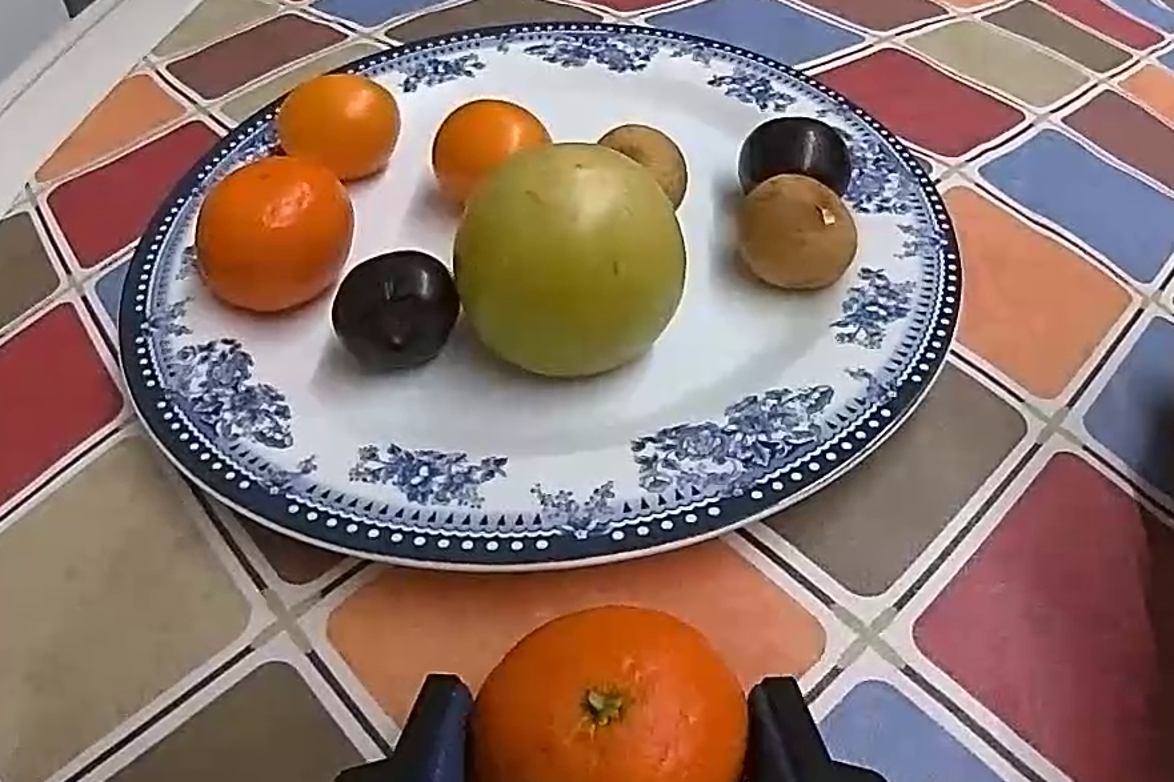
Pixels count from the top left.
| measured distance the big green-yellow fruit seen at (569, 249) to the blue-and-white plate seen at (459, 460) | 46mm |
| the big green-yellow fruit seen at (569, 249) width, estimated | 46mm |
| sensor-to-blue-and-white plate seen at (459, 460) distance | 157mm |
